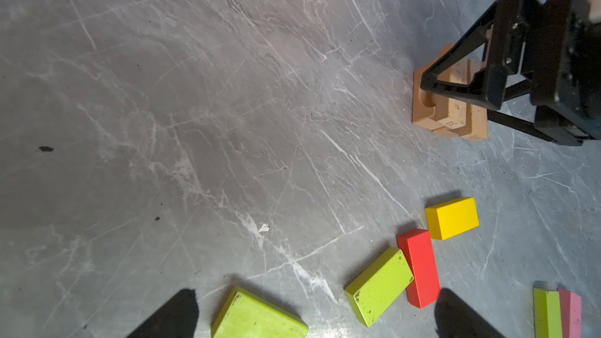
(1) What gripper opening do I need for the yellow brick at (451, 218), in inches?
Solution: 1.3 in
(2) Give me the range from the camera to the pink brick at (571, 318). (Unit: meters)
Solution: 0.322 m
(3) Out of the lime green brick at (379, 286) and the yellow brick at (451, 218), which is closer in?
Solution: the lime green brick
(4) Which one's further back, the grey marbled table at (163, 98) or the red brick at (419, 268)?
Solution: the red brick
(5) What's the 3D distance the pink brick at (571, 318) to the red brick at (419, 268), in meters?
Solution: 0.273 m
